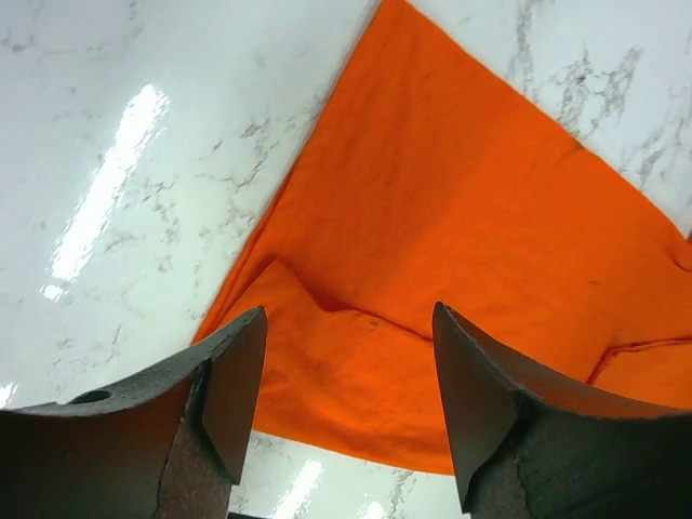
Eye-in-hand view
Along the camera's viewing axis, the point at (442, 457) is 38.6 centimetres out.
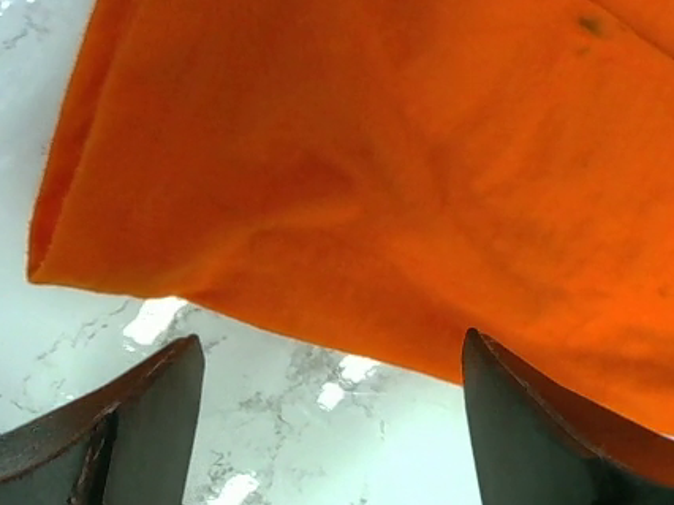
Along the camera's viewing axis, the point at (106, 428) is 9.0 centimetres out.
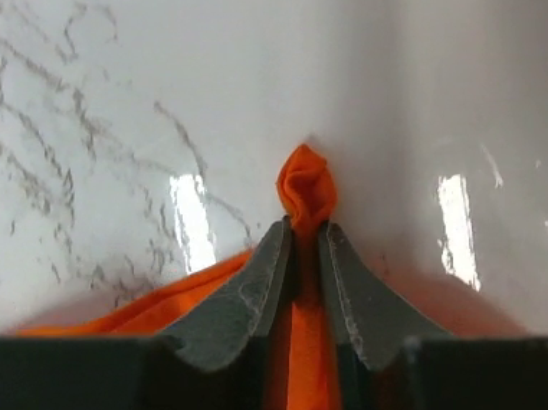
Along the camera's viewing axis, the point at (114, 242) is 16.4 centimetres out.
